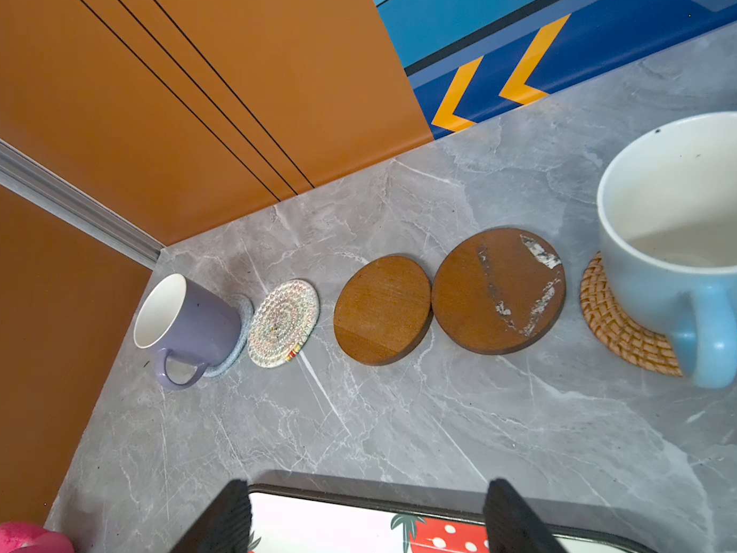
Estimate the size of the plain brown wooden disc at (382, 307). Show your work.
Physical size: about 11.0 cm
Opposite edges: (382, 257), (382, 365)
Size in pixels = 365 - 257 = 108 px
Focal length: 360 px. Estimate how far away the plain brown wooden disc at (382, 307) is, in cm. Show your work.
Depth = focal length * physical size / size in pixels = 360 * 11.0 / 108 = 36.7 cm
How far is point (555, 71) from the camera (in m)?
0.390
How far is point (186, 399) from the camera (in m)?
0.465
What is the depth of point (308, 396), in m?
0.366
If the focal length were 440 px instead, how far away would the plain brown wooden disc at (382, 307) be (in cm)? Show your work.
Depth = focal length * physical size / size in pixels = 440 * 11.0 / 108 = 44.8 cm
